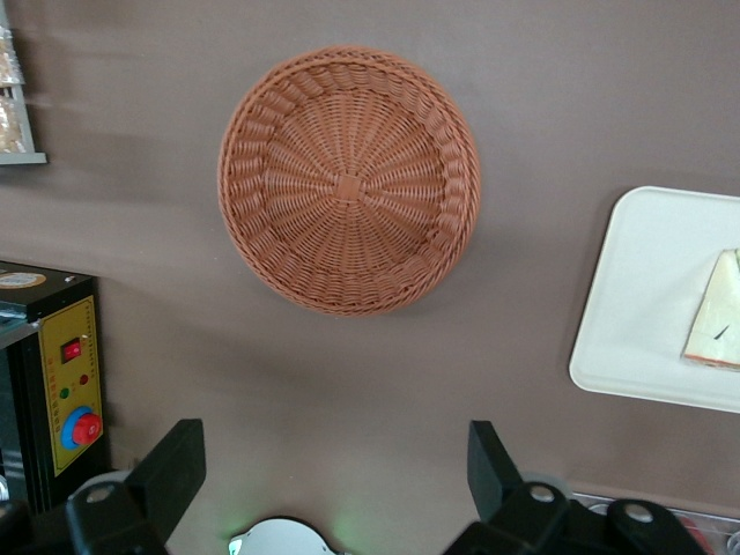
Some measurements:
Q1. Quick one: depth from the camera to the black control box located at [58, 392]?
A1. Around 56.5 cm.

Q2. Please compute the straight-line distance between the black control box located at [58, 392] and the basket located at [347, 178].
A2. Around 45.4 cm.

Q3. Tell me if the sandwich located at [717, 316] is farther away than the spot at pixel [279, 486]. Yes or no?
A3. No.

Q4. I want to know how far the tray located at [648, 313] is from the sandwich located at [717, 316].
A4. Around 7.5 cm.

